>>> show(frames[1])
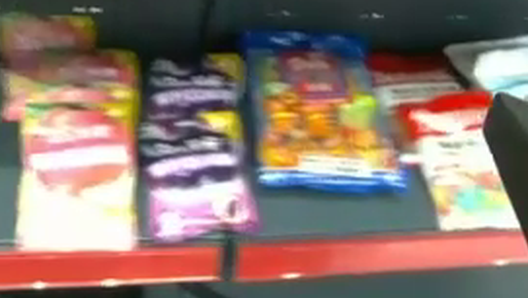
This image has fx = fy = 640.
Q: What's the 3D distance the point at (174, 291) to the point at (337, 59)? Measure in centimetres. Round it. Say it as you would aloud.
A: Forty-seven centimetres.
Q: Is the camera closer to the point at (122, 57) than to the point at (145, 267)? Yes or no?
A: No.
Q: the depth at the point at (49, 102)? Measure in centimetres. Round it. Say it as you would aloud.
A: Sixty-eight centimetres.
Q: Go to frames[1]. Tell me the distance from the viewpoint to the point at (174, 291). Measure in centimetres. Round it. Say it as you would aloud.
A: One hundred three centimetres.
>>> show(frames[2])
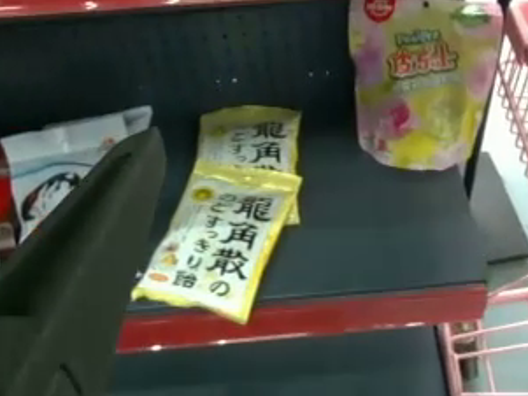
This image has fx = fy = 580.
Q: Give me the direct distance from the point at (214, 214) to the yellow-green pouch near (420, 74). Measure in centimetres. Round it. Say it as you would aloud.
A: Twenty-eight centimetres.
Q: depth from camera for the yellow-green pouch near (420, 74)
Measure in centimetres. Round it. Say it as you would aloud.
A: Sixty-four centimetres.
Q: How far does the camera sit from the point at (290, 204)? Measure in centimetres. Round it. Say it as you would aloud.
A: Sixty-seven centimetres.
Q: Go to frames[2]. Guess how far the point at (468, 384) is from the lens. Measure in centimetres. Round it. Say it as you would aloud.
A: Ninety-eight centimetres.
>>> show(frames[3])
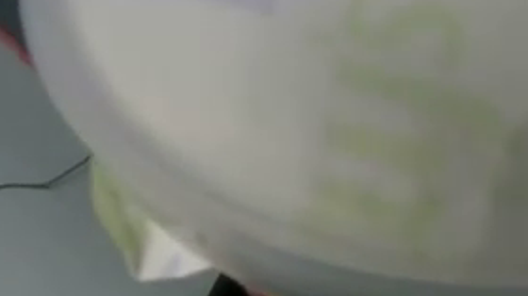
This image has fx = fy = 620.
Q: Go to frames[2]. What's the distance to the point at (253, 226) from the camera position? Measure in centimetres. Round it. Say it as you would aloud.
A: Sixty-five centimetres.
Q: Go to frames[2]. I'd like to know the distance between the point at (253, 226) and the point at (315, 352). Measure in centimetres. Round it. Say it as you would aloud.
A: Forty-two centimetres.
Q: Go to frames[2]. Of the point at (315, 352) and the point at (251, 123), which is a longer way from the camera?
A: The point at (315, 352).
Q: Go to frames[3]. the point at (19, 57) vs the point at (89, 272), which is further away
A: The point at (19, 57).
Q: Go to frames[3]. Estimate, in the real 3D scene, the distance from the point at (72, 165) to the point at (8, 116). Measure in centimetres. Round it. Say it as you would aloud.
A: Twenty-six centimetres.
